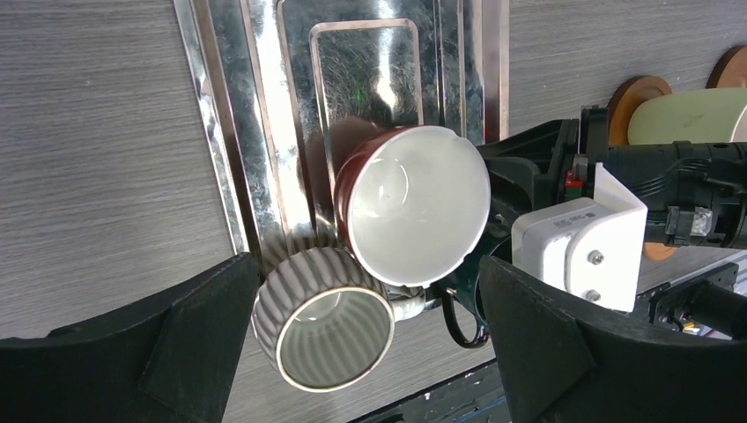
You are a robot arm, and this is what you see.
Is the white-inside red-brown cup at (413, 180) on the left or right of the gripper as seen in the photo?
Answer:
Right.
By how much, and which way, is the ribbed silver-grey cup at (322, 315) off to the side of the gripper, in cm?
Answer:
4.0 centimetres left.
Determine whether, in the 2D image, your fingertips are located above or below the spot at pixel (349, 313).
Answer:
Above.
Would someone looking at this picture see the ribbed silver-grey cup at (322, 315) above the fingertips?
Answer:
No.
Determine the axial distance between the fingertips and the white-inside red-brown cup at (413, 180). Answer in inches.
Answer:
About 5.8 inches.
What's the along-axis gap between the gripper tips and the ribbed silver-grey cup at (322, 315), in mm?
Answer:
About 59 millimetres.
